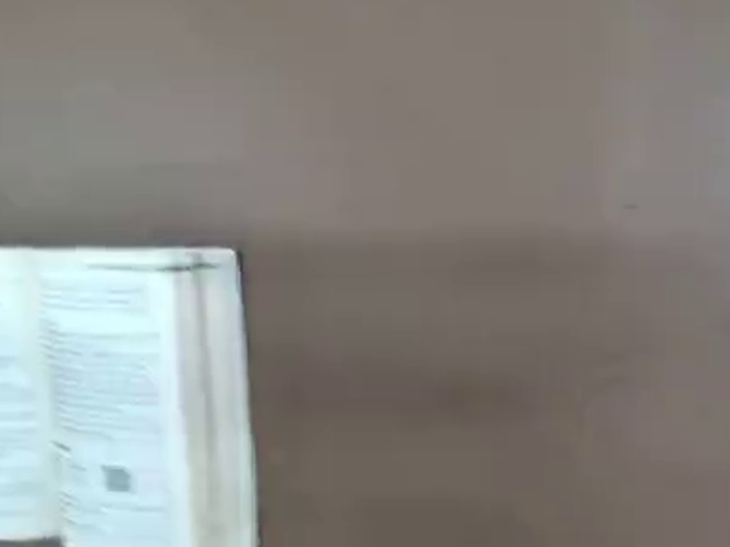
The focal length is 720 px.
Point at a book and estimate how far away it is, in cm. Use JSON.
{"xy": [73, 379], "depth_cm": 54.5}
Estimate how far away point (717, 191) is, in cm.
42.5
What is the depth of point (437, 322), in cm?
48.8
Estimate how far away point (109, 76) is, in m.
0.529
